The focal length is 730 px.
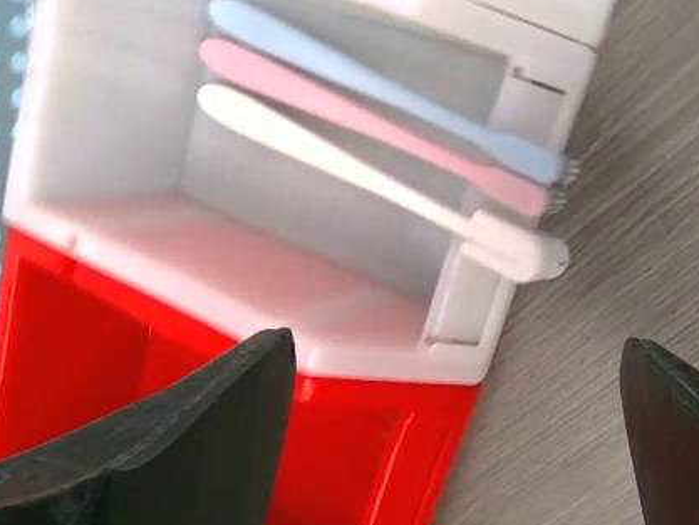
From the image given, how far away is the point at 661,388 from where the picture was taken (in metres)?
0.111

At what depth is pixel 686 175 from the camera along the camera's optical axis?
23.7 cm

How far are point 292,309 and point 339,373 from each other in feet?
0.091

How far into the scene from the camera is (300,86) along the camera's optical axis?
276 millimetres

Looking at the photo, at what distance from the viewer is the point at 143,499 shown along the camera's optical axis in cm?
8.8

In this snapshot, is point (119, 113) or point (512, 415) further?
point (119, 113)

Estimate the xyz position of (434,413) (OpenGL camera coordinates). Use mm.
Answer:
(31, -53, -255)

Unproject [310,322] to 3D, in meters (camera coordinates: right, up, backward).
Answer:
(-0.012, -0.020, -0.239)

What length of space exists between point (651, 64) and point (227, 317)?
0.167 meters

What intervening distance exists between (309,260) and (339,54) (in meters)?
0.083

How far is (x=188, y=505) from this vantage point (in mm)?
101

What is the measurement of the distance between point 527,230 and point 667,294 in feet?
0.240

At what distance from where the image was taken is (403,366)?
0.789 feet

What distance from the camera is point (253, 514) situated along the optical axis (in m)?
0.128

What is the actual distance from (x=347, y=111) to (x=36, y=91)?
0.109 metres

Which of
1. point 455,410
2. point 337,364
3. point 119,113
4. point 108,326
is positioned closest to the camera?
point 337,364

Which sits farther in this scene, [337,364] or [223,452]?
[337,364]

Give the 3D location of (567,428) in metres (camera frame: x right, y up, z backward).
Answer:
(0.084, -0.064, -0.270)

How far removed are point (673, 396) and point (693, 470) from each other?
13 mm

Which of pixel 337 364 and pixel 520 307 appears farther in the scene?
pixel 520 307

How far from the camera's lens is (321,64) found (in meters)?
0.266

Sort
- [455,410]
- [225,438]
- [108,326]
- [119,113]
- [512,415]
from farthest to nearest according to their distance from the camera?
[108,326], [119,113], [512,415], [455,410], [225,438]

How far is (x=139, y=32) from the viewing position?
297mm
